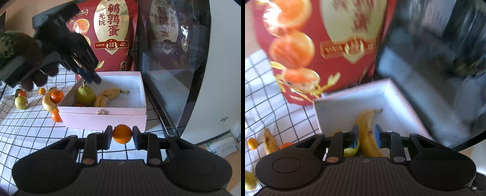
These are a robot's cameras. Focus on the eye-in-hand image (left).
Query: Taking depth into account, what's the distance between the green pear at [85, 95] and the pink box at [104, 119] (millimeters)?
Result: 100 mm
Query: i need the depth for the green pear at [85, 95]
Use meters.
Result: 0.288 m
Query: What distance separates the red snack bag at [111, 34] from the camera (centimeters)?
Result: 32.3 cm
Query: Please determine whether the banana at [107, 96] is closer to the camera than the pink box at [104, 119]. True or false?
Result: false
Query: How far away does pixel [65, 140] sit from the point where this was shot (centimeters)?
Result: 7.5 cm
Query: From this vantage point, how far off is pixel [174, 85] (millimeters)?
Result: 180 mm
